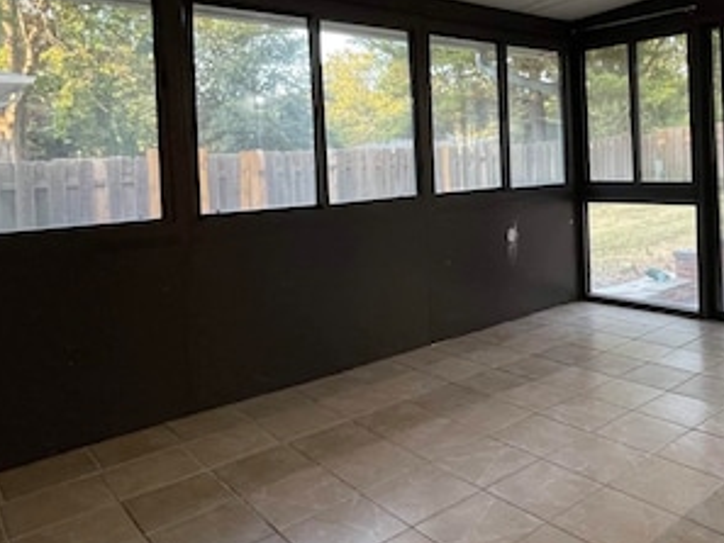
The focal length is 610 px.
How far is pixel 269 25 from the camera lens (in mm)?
3672

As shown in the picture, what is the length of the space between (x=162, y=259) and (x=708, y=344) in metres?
3.30

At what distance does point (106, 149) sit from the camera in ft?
11.0

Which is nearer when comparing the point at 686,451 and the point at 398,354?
the point at 686,451

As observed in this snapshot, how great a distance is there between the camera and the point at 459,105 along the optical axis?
443 cm

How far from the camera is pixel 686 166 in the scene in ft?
13.7

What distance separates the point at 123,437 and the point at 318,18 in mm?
2481

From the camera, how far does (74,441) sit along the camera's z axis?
3.44 meters

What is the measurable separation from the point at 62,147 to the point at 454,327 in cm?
265

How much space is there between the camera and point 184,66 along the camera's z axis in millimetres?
3428

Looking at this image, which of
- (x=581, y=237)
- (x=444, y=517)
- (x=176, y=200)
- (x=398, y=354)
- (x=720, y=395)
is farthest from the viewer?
(x=581, y=237)

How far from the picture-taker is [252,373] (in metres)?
3.84

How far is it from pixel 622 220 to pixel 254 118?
3.10 metres

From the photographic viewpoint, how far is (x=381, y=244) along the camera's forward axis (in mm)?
4171

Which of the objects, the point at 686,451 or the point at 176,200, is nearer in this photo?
the point at 686,451

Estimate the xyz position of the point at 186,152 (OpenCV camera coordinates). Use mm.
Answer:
(-871, -669, 3502)

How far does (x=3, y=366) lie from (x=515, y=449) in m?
2.28

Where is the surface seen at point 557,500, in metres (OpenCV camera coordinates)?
(0.75, 0.84, 2.34)

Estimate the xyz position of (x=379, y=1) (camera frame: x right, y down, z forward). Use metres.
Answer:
(0.13, -1.79, 3.89)

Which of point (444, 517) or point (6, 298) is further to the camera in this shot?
point (6, 298)

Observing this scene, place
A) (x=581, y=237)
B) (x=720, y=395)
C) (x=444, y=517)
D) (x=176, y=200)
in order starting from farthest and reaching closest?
(x=581, y=237) > (x=176, y=200) > (x=720, y=395) > (x=444, y=517)

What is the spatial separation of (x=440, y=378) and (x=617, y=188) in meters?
2.32

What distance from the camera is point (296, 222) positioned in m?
3.86
